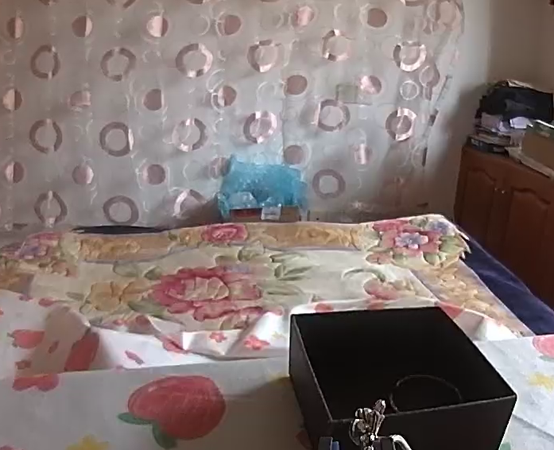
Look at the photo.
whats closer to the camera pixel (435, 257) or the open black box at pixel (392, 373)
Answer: open black box at pixel (392, 373)
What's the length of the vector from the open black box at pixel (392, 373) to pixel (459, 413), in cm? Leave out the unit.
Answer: 11.8
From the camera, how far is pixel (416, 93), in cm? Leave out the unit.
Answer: 216.7
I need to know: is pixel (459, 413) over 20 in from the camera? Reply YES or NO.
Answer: NO
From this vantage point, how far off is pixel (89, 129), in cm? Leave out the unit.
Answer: 199.7
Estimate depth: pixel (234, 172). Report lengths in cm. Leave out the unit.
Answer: 218.9
